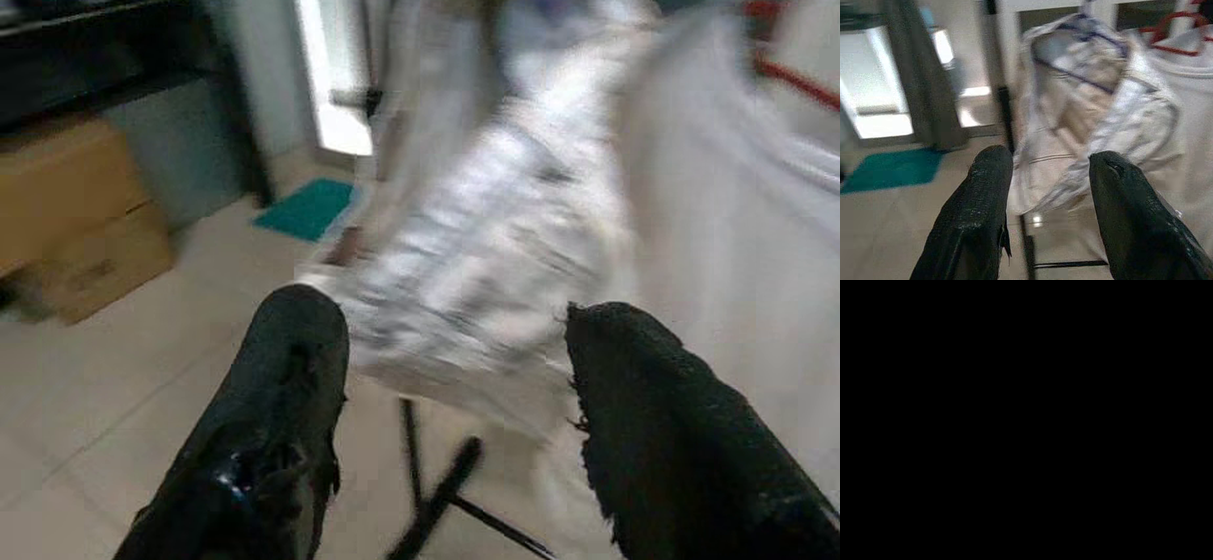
camera to the point at (x=961, y=205) distance pls
roughly 2.5in
please estimate depth for the point at (x=1196, y=62)
roughly 15.5in
What's the depth of the point at (x=1091, y=48) in this frame?
roughly 16.1in
